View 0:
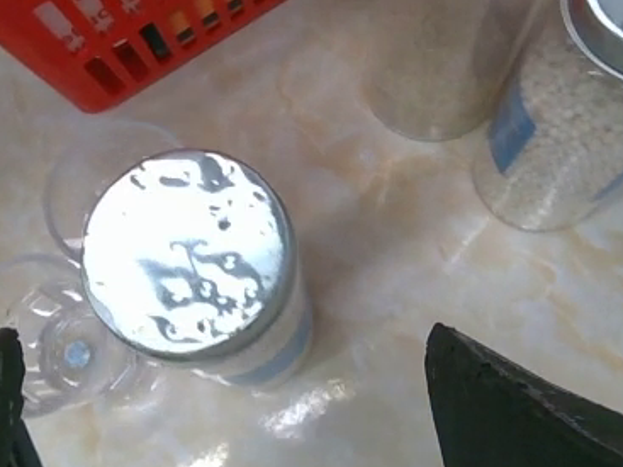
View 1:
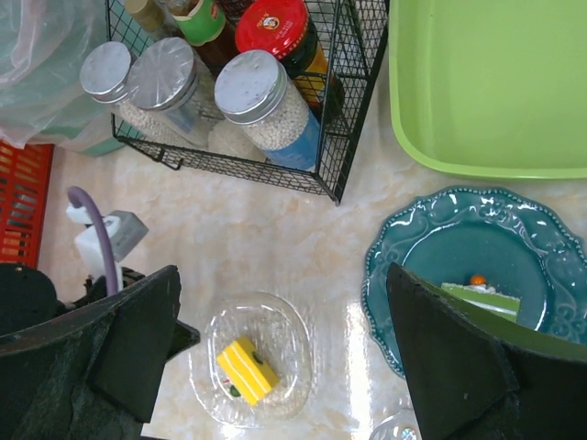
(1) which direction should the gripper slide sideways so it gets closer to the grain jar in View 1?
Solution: Left.
